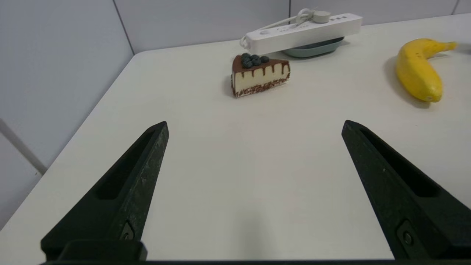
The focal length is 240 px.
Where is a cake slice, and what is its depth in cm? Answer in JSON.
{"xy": [260, 73], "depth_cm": 36.8}
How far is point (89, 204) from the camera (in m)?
0.072
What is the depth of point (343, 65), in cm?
43.3
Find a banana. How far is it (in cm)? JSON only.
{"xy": [417, 76], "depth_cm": 32.6}
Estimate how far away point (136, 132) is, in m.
0.343
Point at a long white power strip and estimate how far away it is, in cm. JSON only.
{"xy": [265, 41], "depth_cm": 43.1}
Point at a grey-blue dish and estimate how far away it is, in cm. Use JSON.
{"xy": [316, 49], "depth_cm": 45.8}
